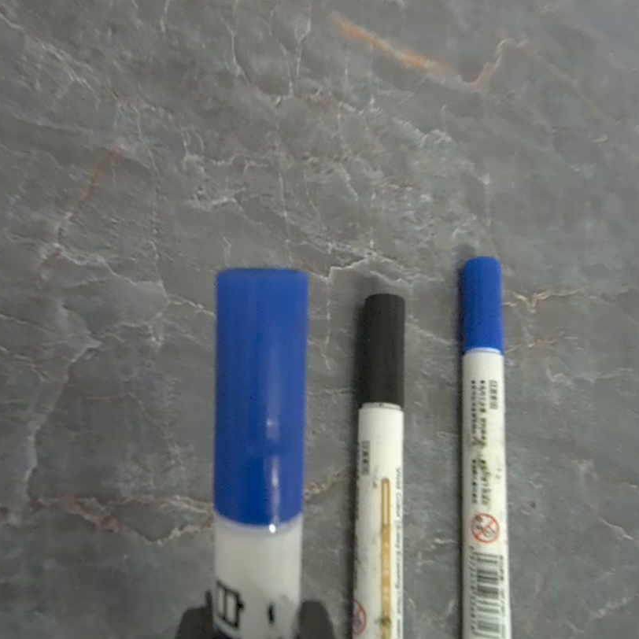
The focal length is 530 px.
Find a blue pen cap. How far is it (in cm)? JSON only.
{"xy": [260, 297], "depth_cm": 7.3}
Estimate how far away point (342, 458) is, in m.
0.168
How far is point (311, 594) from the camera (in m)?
0.154
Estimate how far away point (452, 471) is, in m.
0.188
